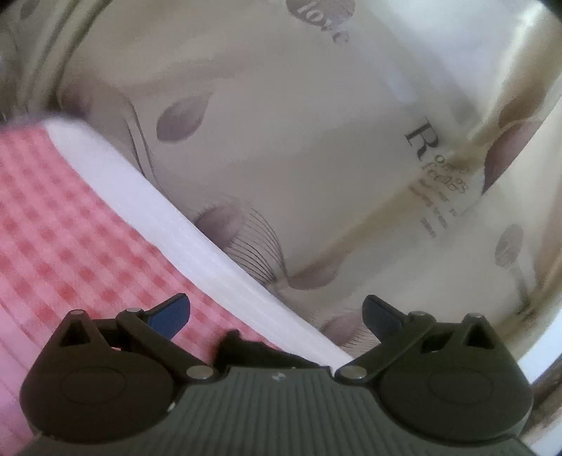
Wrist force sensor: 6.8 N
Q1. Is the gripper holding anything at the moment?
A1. It doesn't appear to be holding anything, as its fingers are open around a dark item.

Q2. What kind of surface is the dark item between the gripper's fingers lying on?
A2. Pink and white checked fabric

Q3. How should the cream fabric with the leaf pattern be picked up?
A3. Pinch a fold and lift gently

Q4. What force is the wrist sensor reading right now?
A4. The wrist force sensor is reading 6.8 N.

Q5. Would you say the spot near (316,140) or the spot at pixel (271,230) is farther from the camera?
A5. The spot at pixel (271,230).

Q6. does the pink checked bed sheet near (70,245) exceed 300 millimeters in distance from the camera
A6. No.

